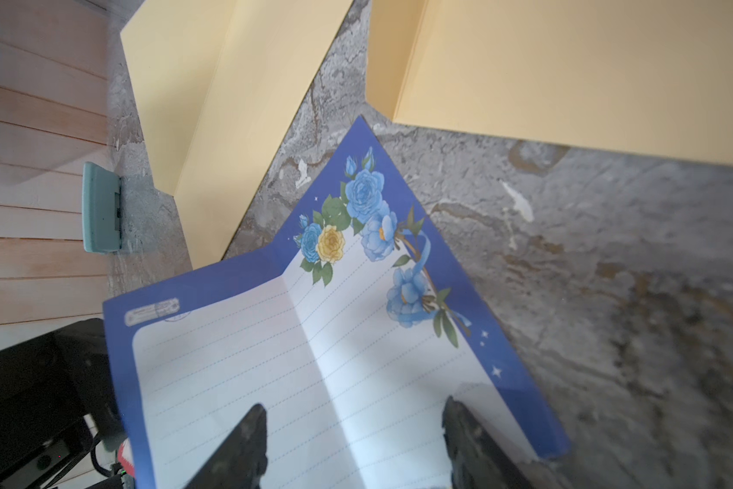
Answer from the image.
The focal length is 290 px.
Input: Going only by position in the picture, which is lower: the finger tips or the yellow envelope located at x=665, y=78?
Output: the finger tips
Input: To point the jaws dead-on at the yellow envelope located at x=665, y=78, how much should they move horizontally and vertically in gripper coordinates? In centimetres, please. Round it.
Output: 7 cm to the right, then 9 cm up
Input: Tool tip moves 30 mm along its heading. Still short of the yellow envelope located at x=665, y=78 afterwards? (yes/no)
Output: no
